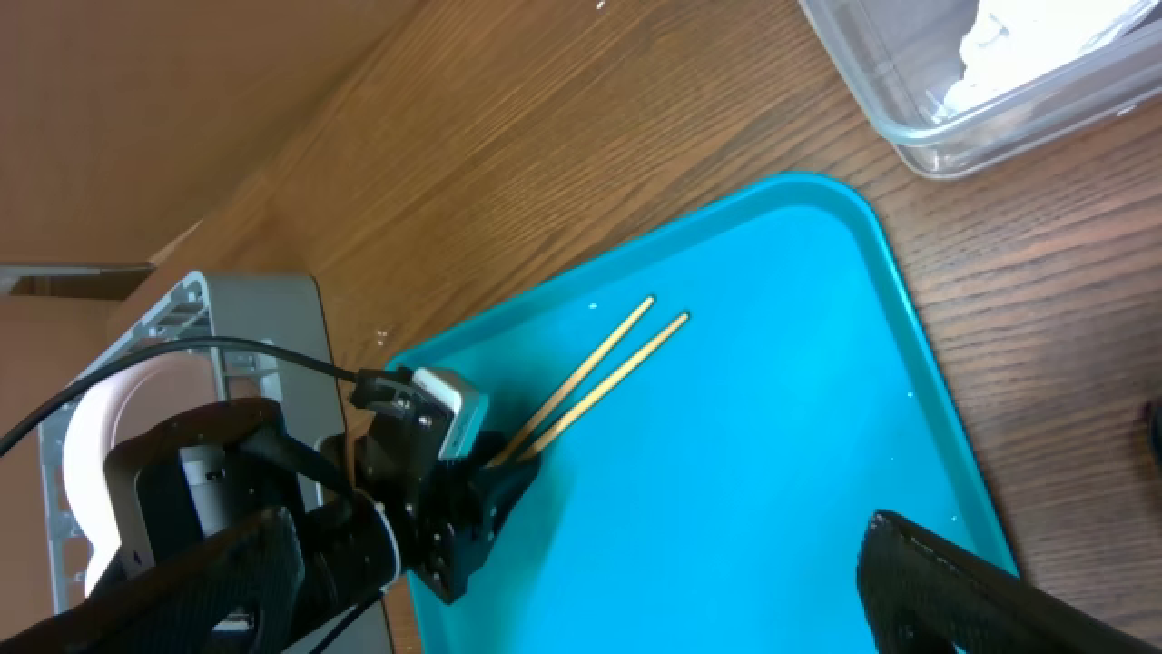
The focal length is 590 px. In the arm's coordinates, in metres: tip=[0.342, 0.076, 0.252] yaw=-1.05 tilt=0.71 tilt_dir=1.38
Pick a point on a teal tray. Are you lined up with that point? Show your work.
Teal tray: pixel (776, 429)
Spot straight below the gripper: (844, 398)
Error right in the image ≈ -0.035 m
Error up in the image ≈ -0.020 m
Image right, in the arm's axes = (cos(yaw), sin(yaw)) = (cos(-1.05), sin(-1.05)) = (0.498, -0.867)
Image up, in the arm's axes = (-sin(yaw), cos(yaw)) = (0.867, 0.498)
Move = error right × image right + error up × image up = -0.035 × (0.498, -0.867) + (-0.020) × (0.867, 0.498) = (-0.035, 0.020) m
New position = tip + move = (0.342, 0.076) + (-0.035, 0.020) = (0.307, 0.096) m
Distance to move = √((-0.035)² + 0.020²) = 0.040 m
Lined up (within 0.02 m)? 0.040 ≥ 0.02, so no
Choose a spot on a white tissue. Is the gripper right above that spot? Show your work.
White tissue: pixel (1030, 35)
Spot straight below the gripper: (844, 398)
Error right in the image ≈ 0.077 m
Error up in the image ≈ 0.159 m
Image right, in the arm's axes = (cos(yaw), sin(yaw)) = (cos(-1.05), sin(-1.05)) = (0.498, -0.867)
Image up, in the arm's axes = (-sin(yaw), cos(yaw)) = (0.867, 0.498)
Move = error right × image right + error up × image up = 0.077 × (0.498, -0.867) + 0.159 × (0.867, 0.498) = (0.176, 0.012) m
New position = tip + move = (0.342, 0.076) + (0.176, 0.012) = (0.518, 0.088) m
Distance to move = √(0.176² + 0.012²) = 0.176 m
Lined up (within 0.02 m)? 0.176 ≥ 0.02, so no
